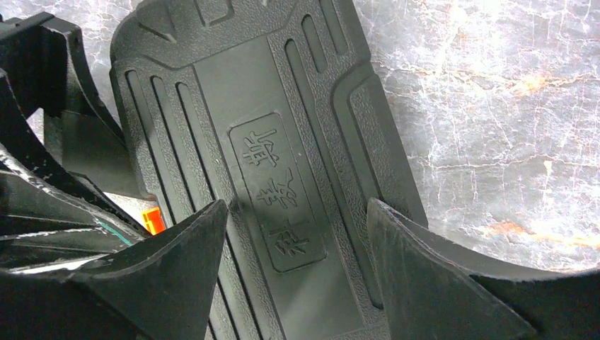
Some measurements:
Looking at this photo, would you say point x=226, y=289 is nearer to the camera than point x=133, y=250? (Y/N) N.
From where the camera stands, is point x=233, y=24 or point x=21, y=297 closer? Point x=21, y=297.
How far is point x=472, y=211 from me, looking through this camera? Roughly is fine. 21 cm.
Please tell me the depth of point x=475, y=55 as seen from the camera. Roughly is fine. 21 cm.
Quick check: how far is point x=133, y=250 from point x=475, y=55? Roughly is fine. 23 cm.
How far is point x=204, y=30 from me, looking through this camera? Roughly is fine. 16 cm.
Point x=21, y=297 and point x=233, y=24: distance? Roughly is fine. 15 cm.
